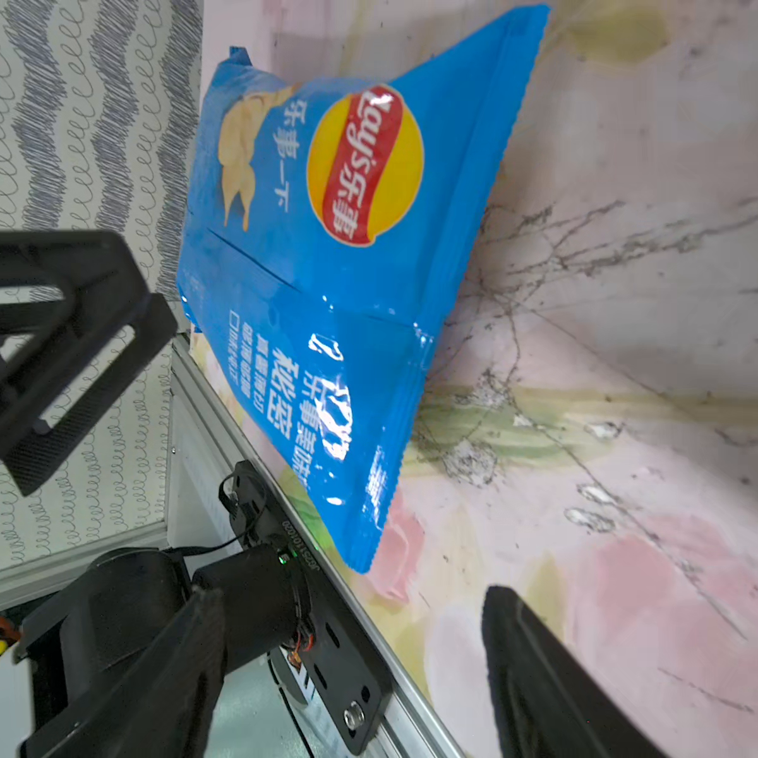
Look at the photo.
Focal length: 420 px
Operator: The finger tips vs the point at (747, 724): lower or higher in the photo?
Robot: Higher.
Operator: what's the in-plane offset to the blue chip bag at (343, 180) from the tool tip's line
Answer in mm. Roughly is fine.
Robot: 3 millimetres left; 79 millimetres up.
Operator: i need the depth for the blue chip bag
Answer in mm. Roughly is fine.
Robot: 128 millimetres.
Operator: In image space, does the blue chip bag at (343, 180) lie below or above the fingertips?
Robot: Above.
